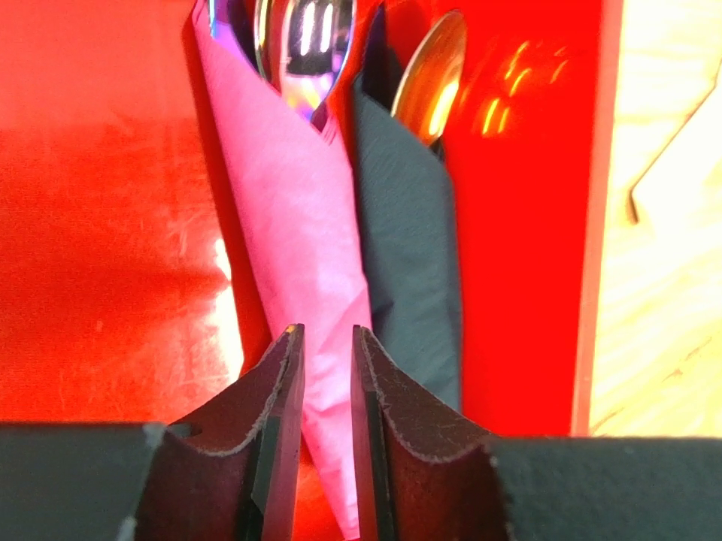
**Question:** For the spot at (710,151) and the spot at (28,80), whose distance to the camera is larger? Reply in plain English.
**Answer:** It would be the spot at (710,151).

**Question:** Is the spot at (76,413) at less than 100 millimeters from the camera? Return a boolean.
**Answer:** False

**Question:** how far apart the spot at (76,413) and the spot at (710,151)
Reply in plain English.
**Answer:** Around 426 millimeters, point to point.

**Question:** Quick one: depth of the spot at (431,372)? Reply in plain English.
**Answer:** The spot at (431,372) sits about 218 millimeters away.

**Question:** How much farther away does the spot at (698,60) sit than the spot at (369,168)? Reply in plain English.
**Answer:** by 181 millimeters

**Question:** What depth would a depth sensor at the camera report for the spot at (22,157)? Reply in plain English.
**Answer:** Approximately 138 millimeters.

